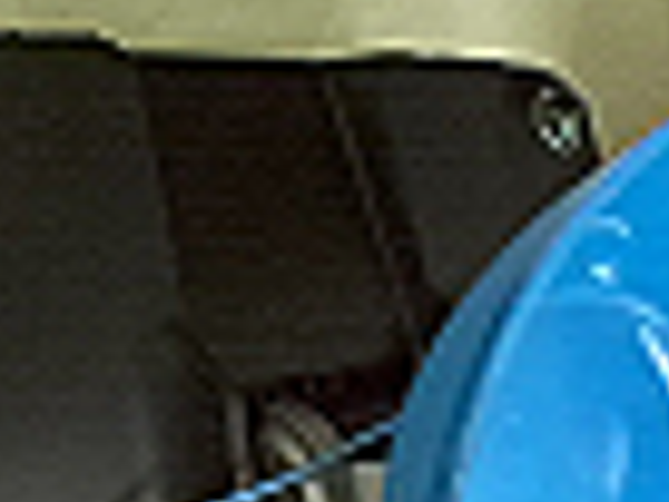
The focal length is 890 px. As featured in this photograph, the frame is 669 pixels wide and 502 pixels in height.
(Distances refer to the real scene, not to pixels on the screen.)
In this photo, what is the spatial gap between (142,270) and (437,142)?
10.62 inches

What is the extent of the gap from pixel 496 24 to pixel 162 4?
18.40 inches

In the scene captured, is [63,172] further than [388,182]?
No

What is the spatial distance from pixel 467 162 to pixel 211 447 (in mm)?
322

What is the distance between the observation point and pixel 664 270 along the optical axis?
0.682ft

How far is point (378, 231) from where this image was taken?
652 mm

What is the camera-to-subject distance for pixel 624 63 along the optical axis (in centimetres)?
129.6

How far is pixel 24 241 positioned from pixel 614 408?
0.35 metres

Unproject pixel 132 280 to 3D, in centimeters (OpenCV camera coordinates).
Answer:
(-11.4, 1.7, 49.7)

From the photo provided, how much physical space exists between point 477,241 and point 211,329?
0.728 ft

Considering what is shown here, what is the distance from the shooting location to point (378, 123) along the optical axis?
65.6cm

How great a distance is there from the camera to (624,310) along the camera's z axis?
0.21 meters

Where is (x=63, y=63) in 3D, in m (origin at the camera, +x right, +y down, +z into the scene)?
(-0.161, -0.111, 0.514)

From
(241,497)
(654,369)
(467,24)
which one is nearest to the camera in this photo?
(654,369)

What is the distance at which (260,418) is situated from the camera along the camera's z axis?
463 mm

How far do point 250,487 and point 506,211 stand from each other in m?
0.33

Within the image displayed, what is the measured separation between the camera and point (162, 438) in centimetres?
47.6

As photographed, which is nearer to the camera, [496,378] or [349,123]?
[496,378]

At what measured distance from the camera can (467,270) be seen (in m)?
0.65

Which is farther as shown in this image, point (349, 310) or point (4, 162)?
point (349, 310)

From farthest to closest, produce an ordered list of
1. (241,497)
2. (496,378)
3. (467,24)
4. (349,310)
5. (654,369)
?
1. (467,24)
2. (349,310)
3. (241,497)
4. (654,369)
5. (496,378)

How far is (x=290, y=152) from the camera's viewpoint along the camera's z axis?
2.098 ft

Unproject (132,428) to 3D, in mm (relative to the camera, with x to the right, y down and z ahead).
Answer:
(-108, 95, 473)
